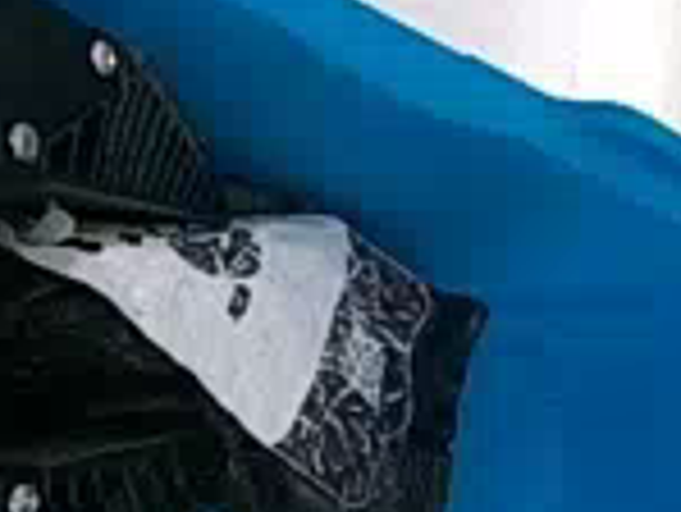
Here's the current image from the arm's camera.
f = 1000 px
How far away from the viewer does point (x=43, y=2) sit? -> 149 millimetres
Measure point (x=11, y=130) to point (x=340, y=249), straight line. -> 68 millimetres
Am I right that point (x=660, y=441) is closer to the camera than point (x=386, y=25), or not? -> nope
